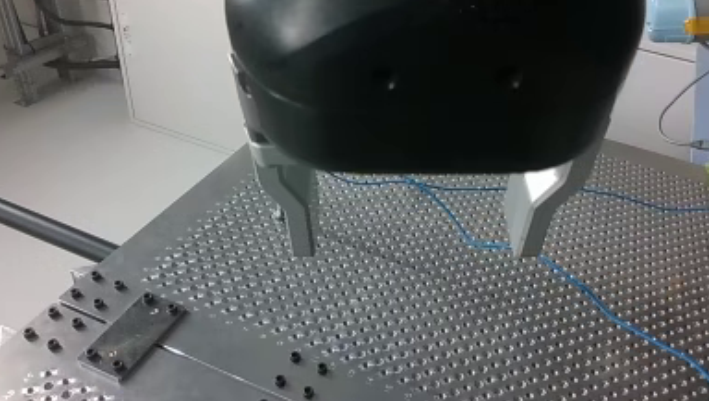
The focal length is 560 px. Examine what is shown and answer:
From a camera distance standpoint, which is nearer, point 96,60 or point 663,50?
point 663,50

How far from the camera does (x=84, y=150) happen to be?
198.0 centimetres

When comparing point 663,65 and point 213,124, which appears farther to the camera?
point 213,124

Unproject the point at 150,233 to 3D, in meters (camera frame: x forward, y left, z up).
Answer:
(0.687, 0.246, -0.040)

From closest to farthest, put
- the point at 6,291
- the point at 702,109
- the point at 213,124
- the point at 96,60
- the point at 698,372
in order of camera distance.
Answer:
the point at 698,372 → the point at 702,109 → the point at 6,291 → the point at 213,124 → the point at 96,60

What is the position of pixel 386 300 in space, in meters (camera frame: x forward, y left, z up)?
(0.636, -0.037, -0.114)

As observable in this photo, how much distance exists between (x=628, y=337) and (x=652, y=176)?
0.394m

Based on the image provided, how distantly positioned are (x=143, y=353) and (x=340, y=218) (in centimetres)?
29.9

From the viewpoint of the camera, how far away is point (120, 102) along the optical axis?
2.263 metres

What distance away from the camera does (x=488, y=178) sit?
2.823 feet

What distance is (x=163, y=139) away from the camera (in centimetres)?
208.2

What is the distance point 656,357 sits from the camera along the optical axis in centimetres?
60.4

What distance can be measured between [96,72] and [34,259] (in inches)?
42.97

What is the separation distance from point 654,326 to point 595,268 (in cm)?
10.0

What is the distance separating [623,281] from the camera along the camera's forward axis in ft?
2.298

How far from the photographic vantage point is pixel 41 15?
2146 millimetres

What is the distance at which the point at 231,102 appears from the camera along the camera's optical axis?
1916 millimetres

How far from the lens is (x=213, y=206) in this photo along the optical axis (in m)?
0.741

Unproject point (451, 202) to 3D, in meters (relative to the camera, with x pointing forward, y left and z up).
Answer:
(0.802, -0.139, -0.003)

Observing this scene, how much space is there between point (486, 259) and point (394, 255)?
0.119 m

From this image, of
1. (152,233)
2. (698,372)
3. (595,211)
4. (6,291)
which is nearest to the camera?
(698,372)

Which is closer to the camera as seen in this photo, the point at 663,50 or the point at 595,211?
the point at 595,211

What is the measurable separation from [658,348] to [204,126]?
170.9cm
